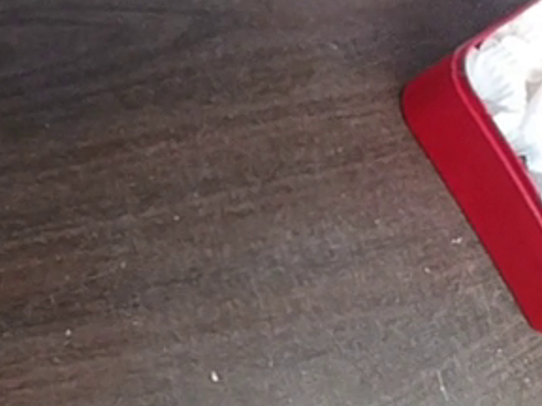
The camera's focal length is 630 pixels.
[INFO] real distance the surface at (x=196, y=254) to the surface at (x=196, y=164): 4.5 cm.
[INFO] 3D dist the surface at (x=503, y=296) to the surface at (x=224, y=59): 21.3 cm.
[INFO] camera range to the surface at (x=196, y=254): 30.2 cm.
[INFO] point-to-point distance the surface at (x=262, y=286)–the surface at (x=324, y=164): 7.4 cm.
[INFO] depth at the surface at (x=503, y=296): 36.2 cm.
[INFO] the surface at (x=196, y=164) depth estimate: 31.0 cm.
[INFO] camera range to the surface at (x=539, y=59): 37.8 cm.
[INFO] the surface at (x=262, y=286) depth: 31.1 cm.
